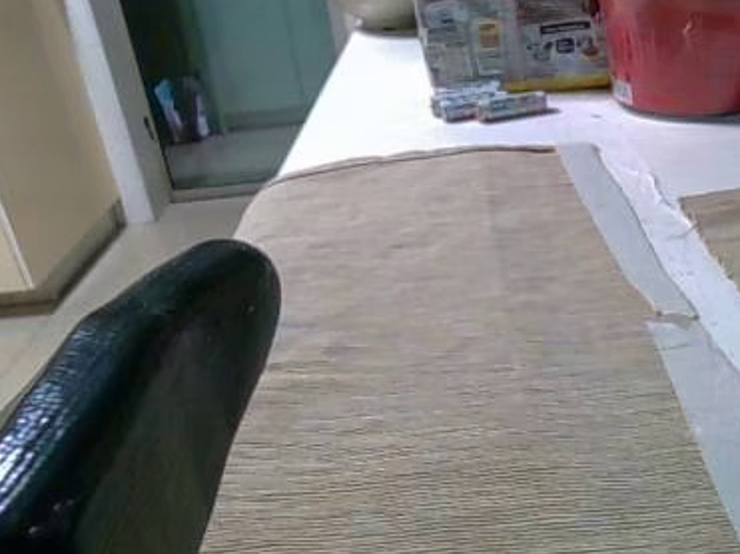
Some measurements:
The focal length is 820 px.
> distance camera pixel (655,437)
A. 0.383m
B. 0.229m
B. 0.229m
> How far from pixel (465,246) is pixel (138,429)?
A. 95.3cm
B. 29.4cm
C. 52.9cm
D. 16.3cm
B. 29.4cm
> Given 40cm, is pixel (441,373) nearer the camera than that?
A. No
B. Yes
B. Yes
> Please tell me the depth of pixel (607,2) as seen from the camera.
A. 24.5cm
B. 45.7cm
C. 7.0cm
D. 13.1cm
B. 45.7cm
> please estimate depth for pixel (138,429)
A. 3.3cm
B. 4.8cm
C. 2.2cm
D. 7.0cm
D. 7.0cm
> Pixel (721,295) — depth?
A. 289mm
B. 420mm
A. 289mm
